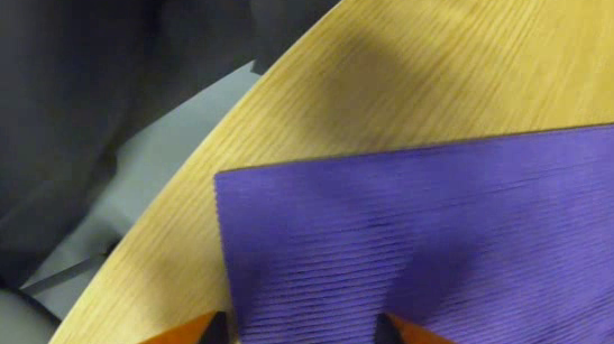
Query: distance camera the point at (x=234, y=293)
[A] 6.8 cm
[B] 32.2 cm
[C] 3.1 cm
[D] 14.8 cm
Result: [D] 14.8 cm
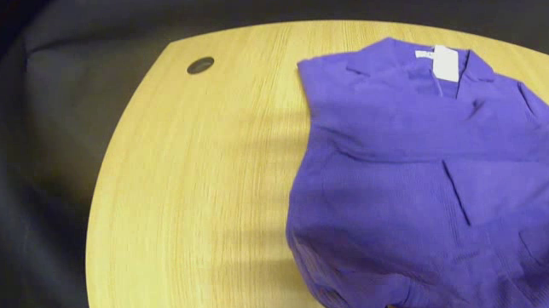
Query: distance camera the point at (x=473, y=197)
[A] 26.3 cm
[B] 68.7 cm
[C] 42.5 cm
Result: [A] 26.3 cm
